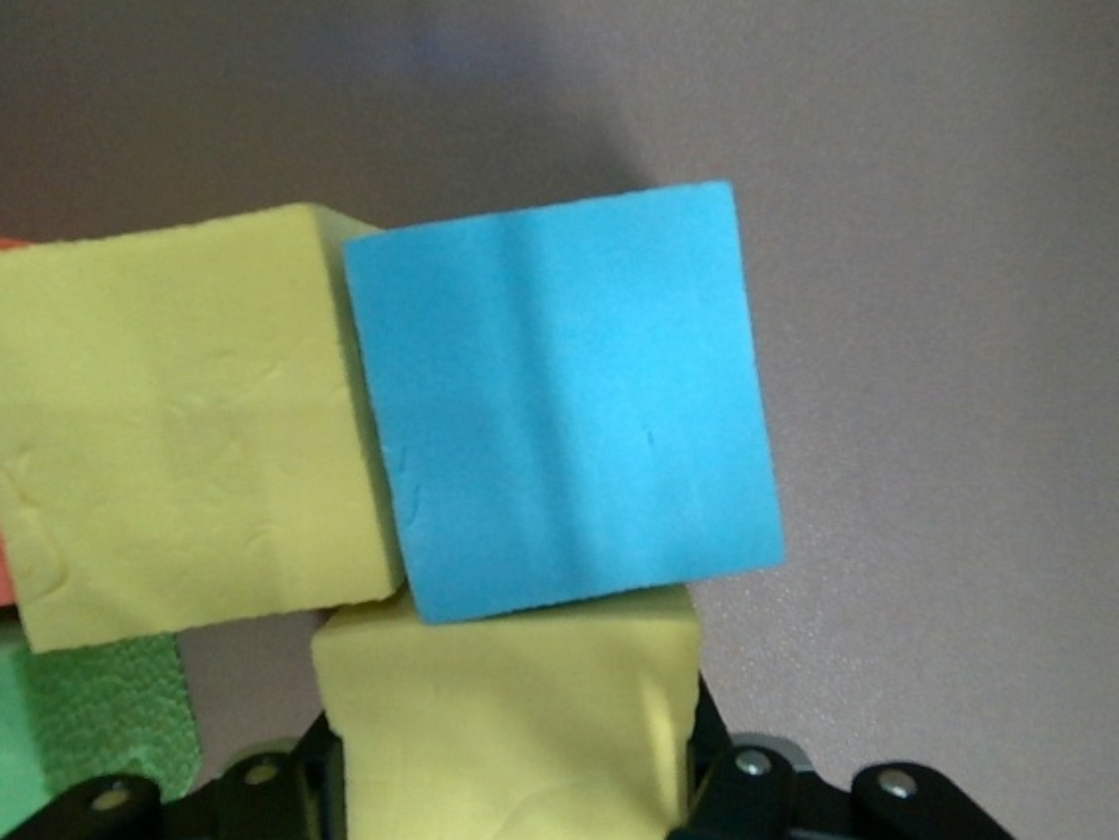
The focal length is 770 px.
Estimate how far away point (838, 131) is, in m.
0.173
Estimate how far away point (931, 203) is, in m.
0.175
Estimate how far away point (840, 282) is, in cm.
17.7
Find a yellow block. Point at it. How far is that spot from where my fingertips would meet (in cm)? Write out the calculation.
Where the fingertips would meet: pixel (528, 686), depth: about 16.4 cm
Yellow block: pixel (163, 383), depth: about 11.5 cm
Ahead = object depth - fingertip depth = 11.5 - 16.4 = -4.9 cm
Right of the fingertips: about -5.2 cm
Down from the fingertips: about -6.3 cm
Distance = sqrt(ahead^2 + right^2 + down^2) = sqrt((-4.9)^2 + (-5.2)^2 + (-6.3)^2) = 9.5 cm
